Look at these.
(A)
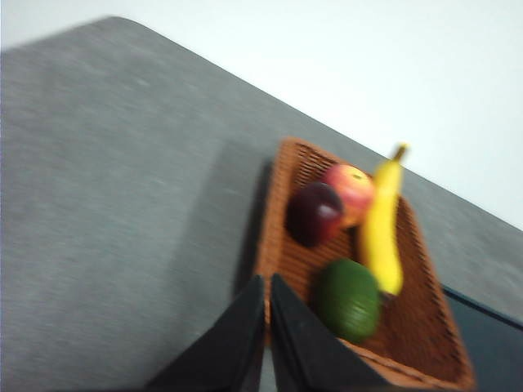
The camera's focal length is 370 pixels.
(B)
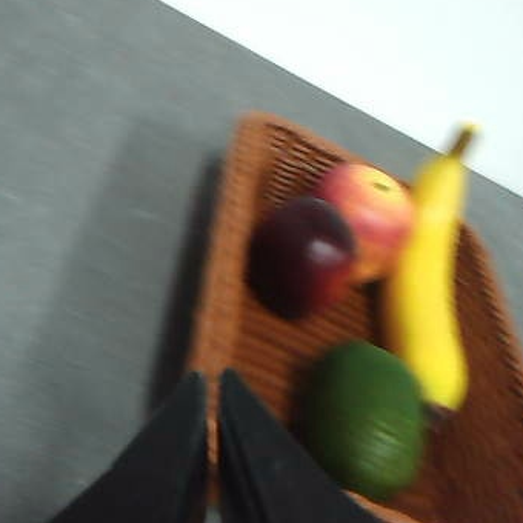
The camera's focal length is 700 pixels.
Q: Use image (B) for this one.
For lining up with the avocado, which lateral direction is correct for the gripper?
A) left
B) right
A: B)
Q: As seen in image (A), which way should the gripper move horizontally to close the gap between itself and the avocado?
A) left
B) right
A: B)
